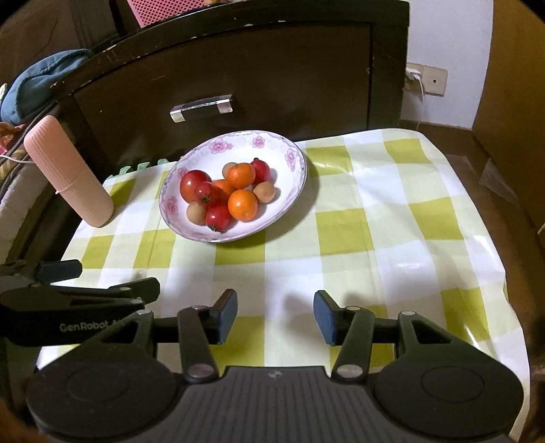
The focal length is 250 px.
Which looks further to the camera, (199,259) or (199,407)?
(199,259)

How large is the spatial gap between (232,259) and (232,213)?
0.05m

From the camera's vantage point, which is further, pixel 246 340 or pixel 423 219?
pixel 423 219

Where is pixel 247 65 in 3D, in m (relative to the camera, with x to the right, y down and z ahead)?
(-0.035, -0.217, 0.269)

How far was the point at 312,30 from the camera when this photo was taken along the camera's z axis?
222 millimetres

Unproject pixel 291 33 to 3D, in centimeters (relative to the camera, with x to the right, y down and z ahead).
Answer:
(1.9, -24.0, 22.8)

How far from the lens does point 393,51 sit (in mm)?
226

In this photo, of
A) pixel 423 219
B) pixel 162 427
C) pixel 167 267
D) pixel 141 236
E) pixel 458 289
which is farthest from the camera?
pixel 141 236

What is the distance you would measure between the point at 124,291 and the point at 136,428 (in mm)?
131

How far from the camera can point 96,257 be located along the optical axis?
30.3cm

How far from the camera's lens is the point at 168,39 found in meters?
0.23

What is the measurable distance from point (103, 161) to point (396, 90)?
52.1 centimetres

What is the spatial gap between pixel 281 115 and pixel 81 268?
0.31 m

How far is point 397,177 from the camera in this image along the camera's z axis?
0.938ft

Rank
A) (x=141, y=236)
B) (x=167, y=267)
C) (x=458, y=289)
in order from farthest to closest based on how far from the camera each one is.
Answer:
(x=141, y=236), (x=167, y=267), (x=458, y=289)

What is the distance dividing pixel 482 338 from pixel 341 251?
174 mm

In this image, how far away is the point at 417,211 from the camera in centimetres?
26.0

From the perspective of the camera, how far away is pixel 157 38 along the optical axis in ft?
0.74

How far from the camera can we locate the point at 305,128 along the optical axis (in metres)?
0.34

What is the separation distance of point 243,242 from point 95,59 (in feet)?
1.17

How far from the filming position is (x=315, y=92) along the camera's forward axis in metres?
0.29

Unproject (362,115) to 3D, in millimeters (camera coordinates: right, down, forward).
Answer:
(123, -171, 315)

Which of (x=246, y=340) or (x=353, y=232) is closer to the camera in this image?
(x=246, y=340)
